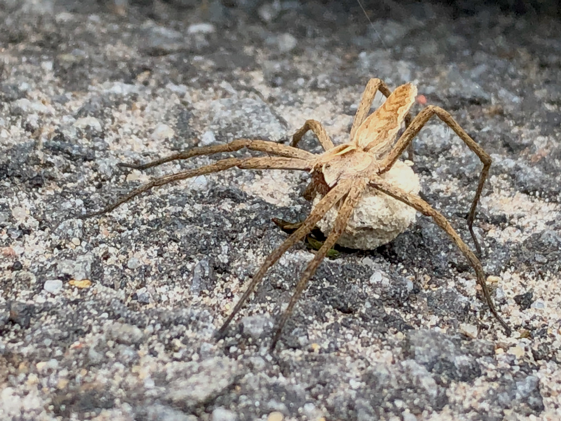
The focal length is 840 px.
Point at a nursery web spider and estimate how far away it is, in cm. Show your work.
Pixel: (339, 179)
Edge pixels: (83, 216), (490, 159)
Apparent size = sqrt((490 - 83)^2 + (216 - 159)^2) = 411 px
Actual size ≈ 4.3 cm
Distance = focal length * actual size / apparent size = 840 * 4.3 / 411 = 8.8 cm
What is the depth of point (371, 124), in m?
0.092
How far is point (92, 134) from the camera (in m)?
0.099
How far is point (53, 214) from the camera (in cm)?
8.8
